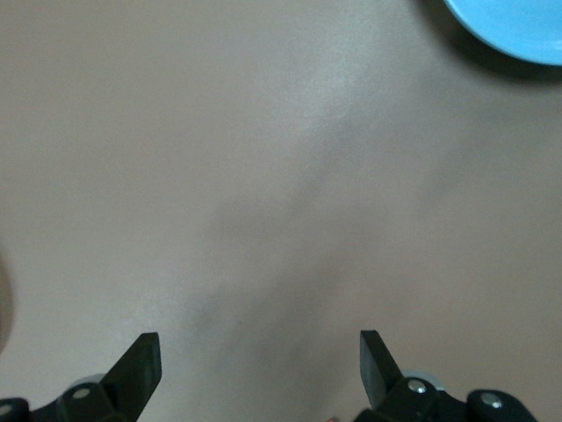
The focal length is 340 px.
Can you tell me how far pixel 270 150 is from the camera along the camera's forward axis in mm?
260

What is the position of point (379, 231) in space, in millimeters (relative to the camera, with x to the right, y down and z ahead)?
(75, 15, 262)

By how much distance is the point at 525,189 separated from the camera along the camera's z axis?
0.824 ft

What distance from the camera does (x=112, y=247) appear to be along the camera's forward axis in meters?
0.278

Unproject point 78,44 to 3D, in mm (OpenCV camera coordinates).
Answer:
(-157, -129, 259)

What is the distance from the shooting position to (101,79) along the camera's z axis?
0.262 meters

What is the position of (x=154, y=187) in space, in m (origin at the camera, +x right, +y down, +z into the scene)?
(-0.102, -0.020, 0.269)

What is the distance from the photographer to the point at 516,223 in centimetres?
25.5

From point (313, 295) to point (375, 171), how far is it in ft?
0.356

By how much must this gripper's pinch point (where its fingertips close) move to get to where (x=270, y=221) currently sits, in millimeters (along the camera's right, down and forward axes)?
(1, -53, 103)

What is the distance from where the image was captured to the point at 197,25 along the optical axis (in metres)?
0.252

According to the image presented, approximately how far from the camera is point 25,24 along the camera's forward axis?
260 millimetres

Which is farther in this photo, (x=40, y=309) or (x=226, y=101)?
(x=40, y=309)

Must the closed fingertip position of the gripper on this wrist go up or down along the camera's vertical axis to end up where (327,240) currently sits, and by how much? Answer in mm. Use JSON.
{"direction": "up", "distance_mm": 38}

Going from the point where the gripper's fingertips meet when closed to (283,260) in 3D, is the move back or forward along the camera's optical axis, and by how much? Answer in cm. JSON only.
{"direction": "forward", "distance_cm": 10.6}

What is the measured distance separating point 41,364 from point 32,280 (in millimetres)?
76

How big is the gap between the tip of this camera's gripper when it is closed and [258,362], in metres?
0.135

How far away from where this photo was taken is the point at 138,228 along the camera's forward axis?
0.899 ft

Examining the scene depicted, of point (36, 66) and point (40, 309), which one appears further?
point (40, 309)

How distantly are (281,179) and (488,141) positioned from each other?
0.512ft

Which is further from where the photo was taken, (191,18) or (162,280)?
(162,280)

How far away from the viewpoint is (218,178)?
0.265 metres

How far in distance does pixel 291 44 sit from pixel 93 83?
0.514ft

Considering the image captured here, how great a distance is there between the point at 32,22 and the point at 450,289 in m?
0.383

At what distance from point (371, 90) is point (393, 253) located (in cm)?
12.5
